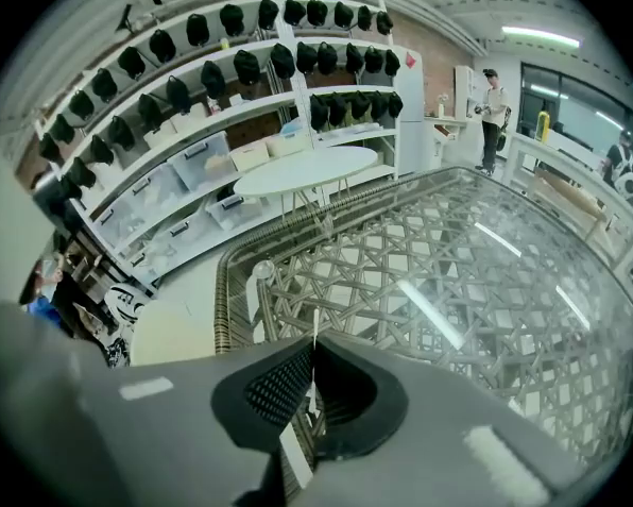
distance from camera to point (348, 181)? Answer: I'd estimate 61.9in.
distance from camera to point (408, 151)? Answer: I'd estimate 61.8in.
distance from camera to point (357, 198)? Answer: I'd estimate 11.2in.
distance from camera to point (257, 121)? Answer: I'd estimate 52.1in.
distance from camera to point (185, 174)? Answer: I'd estimate 33.8in.
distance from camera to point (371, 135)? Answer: I'd estimate 50.7in.
